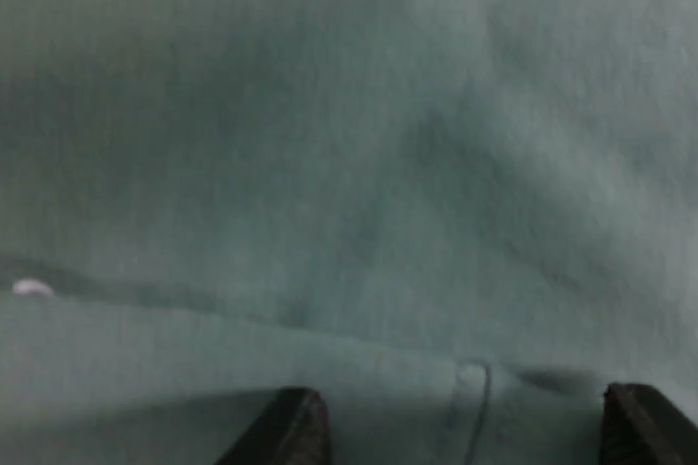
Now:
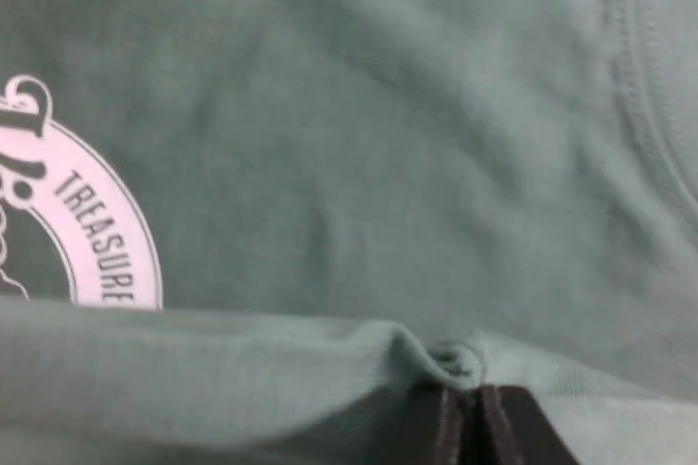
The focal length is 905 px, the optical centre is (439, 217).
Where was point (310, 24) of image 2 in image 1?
[453, 201]
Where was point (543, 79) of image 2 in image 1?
out of view
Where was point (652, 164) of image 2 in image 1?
out of view
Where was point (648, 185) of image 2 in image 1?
out of view
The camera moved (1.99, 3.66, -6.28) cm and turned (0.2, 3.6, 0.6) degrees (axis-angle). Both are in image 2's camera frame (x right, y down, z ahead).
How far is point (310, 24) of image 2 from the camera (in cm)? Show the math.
Match in image 1: (453, 201)
Lens distortion: small
Without the rotation = (453, 201) rotated by (-0.2, -3.6, -0.6) degrees = (396, 204)
Parallax in y = 204 - 24 = 180 px
Pixels from centre = 204 - 217 = -13 px
Depth = (focal length * move down - pixels from centre * move ahead) / parallax = (905 * 3.66 - (-13) * (-6.28)) / 180 = (3312.3 - 81.64) / 180 = 3230.66 / 180 = 17.9 cm
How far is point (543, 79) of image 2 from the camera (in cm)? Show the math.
Match in image 1: out of view, so can't triangulate
Depth ≈ 18.7 cm
